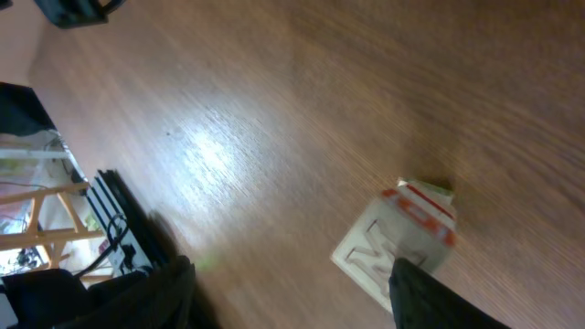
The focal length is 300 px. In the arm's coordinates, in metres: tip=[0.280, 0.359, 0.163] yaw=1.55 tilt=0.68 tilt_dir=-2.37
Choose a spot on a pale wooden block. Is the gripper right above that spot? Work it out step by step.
Pale wooden block: at (393, 246)
Going straight down, the gripper lands at: (393, 212)
Gap right in the image: about 0.027 m
Gap up in the image: about 0.007 m, ignoring height (the point only appears below the landing spot because of the viewpoint)
Image right, in the arm's axes = (cos(yaw), sin(yaw)) = (cos(1.55), sin(1.55)) = (0.021, 1.000)
Image up, in the arm's axes = (-sin(yaw), cos(yaw)) = (-1.000, 0.021)
Move = gap right * image right + gap up * image up = 0.027 * (0.021, 1.000) + 0.007 * (-1.000, 0.021) = (-0.006, 0.027) m
New position = tip + move = (0.280, 0.359) + (-0.006, 0.027) = (0.274, 0.386) m
Distance to move = sqrt((-0.006)^2 + 0.027^2) = 0.028 m
Lined up (within 0.02 m)? 0.028 >= 0.02, so no
